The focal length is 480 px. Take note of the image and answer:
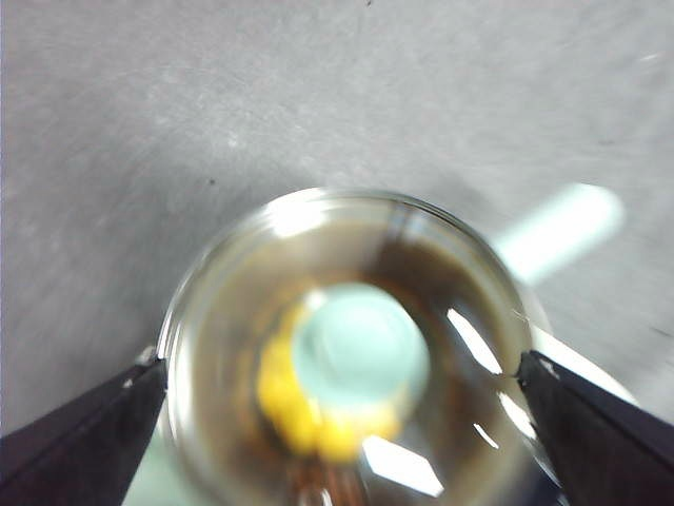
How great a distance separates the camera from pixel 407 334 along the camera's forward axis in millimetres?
164

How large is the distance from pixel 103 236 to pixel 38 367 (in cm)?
10.1

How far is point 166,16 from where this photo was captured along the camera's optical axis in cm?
43.5

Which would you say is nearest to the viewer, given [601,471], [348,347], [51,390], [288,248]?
[601,471]

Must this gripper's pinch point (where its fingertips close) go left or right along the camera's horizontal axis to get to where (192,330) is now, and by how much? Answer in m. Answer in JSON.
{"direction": "left", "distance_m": 0.064}

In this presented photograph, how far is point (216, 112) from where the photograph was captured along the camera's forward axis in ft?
1.32

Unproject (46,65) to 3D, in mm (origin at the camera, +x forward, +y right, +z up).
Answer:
(414, -257, 162)

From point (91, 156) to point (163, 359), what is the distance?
12.81 inches

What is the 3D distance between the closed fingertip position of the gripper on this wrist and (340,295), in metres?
0.05

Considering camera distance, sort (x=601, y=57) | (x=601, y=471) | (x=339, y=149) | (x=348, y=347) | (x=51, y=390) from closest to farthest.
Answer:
(x=601, y=471) < (x=348, y=347) < (x=51, y=390) < (x=339, y=149) < (x=601, y=57)

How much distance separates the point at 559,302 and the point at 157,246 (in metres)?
0.30

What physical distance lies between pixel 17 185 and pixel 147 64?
14.5 centimetres

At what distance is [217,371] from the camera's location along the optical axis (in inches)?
7.94

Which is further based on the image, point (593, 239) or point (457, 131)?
point (457, 131)

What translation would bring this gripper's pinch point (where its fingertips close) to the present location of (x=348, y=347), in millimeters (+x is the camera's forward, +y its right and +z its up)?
(35, 0, -1)

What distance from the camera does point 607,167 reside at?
0.40m

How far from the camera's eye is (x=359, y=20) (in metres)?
0.44

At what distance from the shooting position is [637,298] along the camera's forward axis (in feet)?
1.18

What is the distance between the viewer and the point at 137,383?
10.7cm

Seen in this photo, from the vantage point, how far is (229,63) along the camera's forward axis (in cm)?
42.0

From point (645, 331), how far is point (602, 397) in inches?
12.22

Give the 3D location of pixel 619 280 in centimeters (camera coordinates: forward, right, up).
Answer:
(36.5, 20.9, -2.1)

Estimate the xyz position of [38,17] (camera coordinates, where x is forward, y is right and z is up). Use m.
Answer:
(0.432, -0.277, 0.214)

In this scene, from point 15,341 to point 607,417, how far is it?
0.38 metres

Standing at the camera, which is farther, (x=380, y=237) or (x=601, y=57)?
(x=601, y=57)

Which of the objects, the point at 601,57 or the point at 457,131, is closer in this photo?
the point at 457,131

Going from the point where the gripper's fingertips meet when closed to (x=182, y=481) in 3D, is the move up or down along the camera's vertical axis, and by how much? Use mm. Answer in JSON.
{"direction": "down", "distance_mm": 56}
